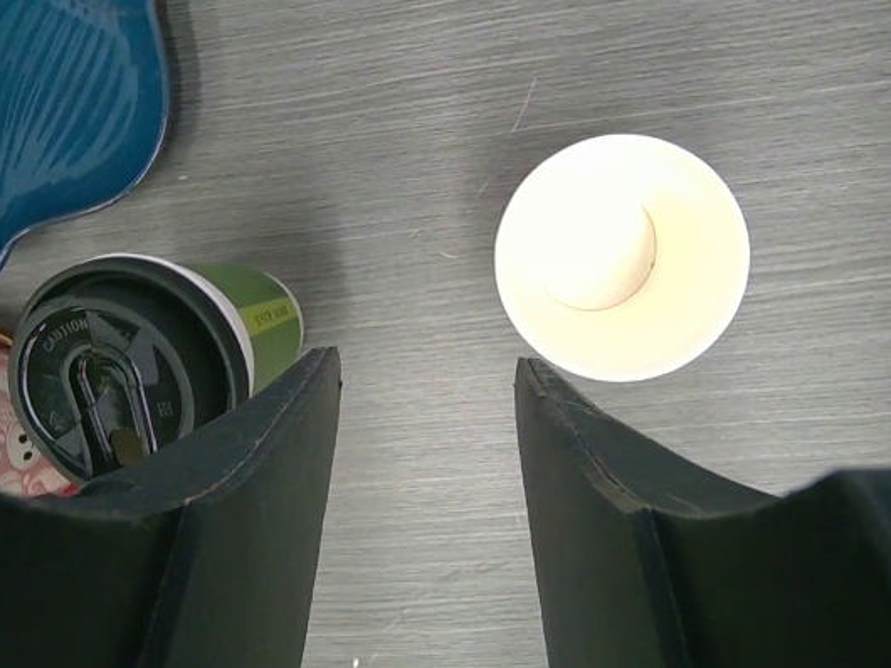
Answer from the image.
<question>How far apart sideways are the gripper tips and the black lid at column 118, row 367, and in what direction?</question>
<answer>0.104 m left to line up with the black lid at column 118, row 367.</answer>
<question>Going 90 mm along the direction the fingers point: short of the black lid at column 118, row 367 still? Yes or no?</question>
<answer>no</answer>
